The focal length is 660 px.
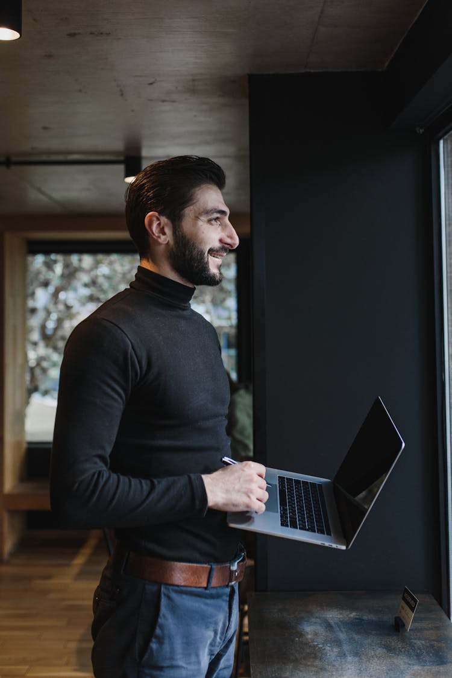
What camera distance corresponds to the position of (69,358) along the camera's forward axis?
4.08ft

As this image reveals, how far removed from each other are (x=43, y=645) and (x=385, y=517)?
2.24 metres

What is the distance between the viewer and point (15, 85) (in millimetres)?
2422

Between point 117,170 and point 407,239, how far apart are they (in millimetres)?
2110

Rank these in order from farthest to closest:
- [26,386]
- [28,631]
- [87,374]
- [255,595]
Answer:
[26,386] → [28,631] → [255,595] → [87,374]

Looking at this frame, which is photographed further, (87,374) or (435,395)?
(435,395)

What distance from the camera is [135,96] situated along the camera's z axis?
2547 mm

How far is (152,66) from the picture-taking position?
2227mm

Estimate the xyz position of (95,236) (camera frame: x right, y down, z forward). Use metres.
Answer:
(-1.05, -0.83, 5.34)

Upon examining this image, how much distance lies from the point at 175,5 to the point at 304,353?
1105 mm

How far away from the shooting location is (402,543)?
2.17 m

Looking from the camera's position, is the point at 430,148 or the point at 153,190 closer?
the point at 153,190

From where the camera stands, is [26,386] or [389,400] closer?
[389,400]

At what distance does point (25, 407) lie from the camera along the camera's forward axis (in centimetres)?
547

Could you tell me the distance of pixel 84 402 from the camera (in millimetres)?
1206

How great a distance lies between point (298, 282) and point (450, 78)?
766mm

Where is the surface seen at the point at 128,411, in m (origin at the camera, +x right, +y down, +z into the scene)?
(-0.20, 0.14, 1.33)

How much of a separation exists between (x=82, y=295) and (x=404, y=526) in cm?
415

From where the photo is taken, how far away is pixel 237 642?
124 inches

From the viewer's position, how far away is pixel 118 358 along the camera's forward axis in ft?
4.12

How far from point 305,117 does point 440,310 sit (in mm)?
781

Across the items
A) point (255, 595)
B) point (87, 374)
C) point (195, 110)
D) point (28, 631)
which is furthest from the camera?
point (28, 631)

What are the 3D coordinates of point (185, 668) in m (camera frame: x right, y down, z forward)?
(-0.08, 0.66, 1.34)
